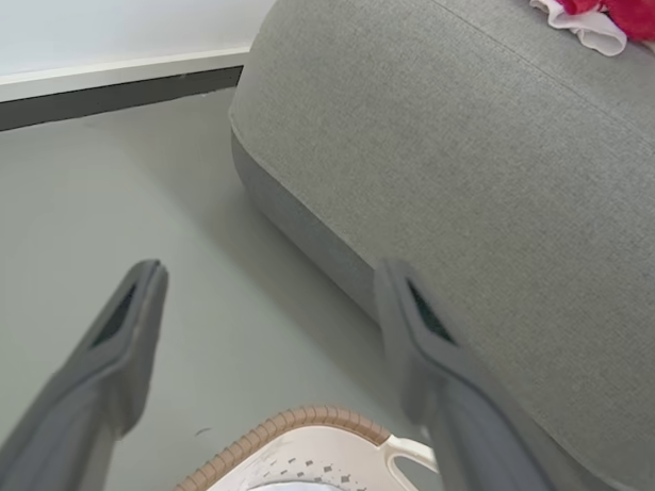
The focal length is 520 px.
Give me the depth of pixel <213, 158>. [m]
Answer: 0.70 metres.
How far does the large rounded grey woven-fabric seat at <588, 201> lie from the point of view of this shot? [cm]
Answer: 39 centimetres.
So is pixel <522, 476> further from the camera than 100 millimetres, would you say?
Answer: No.
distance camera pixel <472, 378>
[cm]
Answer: 8 centimetres.
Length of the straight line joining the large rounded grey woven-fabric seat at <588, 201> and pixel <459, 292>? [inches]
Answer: 5 inches.
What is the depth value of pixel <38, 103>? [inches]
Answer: 22 inches.
